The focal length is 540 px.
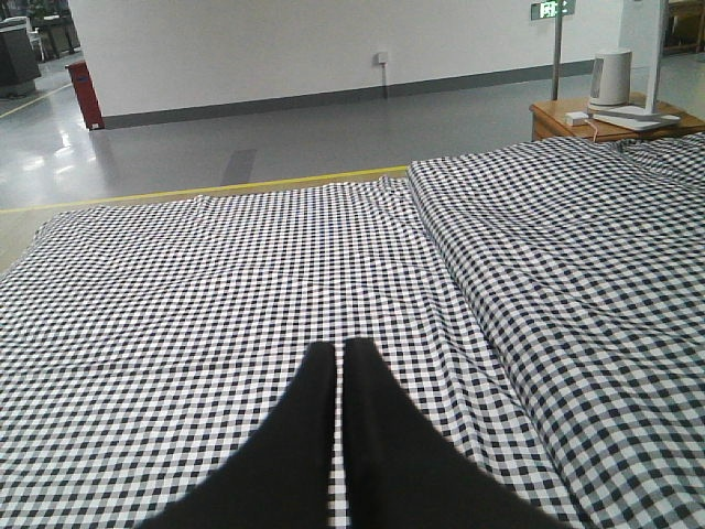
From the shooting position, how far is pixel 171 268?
1181mm

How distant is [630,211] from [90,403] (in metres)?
0.955

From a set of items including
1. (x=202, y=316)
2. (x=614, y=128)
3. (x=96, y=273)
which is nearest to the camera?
(x=202, y=316)

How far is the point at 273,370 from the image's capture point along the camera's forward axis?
2.750 ft

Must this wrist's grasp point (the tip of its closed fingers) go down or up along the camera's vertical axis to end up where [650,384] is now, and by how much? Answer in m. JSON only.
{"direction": "down", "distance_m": 0.126}

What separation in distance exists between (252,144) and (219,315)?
295.0 cm

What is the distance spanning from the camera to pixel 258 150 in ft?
12.074

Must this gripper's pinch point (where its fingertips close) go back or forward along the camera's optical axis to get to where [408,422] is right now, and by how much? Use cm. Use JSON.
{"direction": "back", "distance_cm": 3.6}

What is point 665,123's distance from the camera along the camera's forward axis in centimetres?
163.9

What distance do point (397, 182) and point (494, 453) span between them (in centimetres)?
93.1

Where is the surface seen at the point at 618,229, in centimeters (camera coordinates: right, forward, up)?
(47.4, 93.9, 2.4)

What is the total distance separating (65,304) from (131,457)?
0.500m

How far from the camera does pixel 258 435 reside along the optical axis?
0.078 m

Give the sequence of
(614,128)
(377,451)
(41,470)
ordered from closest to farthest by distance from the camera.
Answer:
(377,451) → (41,470) → (614,128)

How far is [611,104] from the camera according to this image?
73.34 inches

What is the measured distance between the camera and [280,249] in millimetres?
1204

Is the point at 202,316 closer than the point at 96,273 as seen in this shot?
Yes

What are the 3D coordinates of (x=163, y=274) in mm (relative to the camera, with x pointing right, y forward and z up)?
(-374, 1159, -67)

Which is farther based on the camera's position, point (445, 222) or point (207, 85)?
point (207, 85)

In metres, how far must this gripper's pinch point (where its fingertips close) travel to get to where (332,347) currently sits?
0.014

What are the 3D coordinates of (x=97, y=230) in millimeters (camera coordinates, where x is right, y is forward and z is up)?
(-628, 1421, 33)

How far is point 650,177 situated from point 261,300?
32.16 inches

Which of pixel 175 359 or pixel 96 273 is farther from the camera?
pixel 96 273

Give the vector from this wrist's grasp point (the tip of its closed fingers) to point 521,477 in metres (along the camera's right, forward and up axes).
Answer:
(0.202, 0.496, -0.231)

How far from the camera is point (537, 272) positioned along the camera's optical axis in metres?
0.866

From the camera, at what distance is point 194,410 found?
30.69 inches

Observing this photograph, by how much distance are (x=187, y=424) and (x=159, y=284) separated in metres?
0.437
